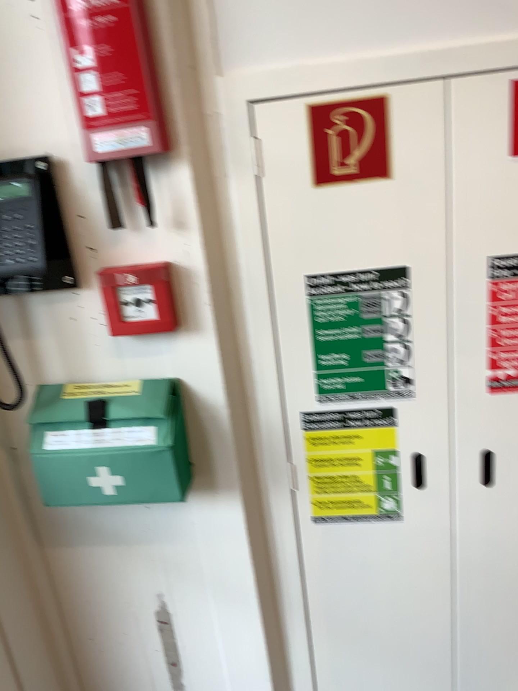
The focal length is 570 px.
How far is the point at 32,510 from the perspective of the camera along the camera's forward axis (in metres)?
1.34

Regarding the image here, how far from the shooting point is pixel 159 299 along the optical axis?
1124 millimetres

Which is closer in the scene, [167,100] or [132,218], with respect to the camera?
[167,100]

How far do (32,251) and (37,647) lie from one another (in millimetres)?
973

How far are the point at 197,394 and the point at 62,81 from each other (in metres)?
0.65

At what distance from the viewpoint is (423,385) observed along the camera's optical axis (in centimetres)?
120

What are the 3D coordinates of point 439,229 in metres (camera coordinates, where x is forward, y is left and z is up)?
(1.10, -0.35, 0.21)

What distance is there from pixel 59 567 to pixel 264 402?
0.66 meters

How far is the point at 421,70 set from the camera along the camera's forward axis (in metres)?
1.01

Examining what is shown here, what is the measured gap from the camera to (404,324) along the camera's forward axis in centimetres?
116

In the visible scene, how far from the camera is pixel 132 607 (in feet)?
4.64

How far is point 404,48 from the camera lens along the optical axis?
101 centimetres

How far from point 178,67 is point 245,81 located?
123 mm

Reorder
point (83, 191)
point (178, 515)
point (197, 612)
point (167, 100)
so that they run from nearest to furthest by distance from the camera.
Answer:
1. point (167, 100)
2. point (83, 191)
3. point (178, 515)
4. point (197, 612)

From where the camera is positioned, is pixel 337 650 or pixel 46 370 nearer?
pixel 46 370

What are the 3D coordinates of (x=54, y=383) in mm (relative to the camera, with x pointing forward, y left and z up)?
(1230, 437, -97)

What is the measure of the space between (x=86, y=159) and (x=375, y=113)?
53 cm

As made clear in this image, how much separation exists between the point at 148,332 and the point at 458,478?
741 millimetres

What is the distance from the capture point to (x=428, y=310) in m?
1.15

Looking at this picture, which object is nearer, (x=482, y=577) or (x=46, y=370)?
(x=46, y=370)

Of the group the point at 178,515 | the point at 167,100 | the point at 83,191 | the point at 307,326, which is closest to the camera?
the point at 167,100

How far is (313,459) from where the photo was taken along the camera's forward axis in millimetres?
1274

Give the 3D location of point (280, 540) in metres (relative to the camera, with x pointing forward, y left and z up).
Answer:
(1.36, -0.05, -0.48)
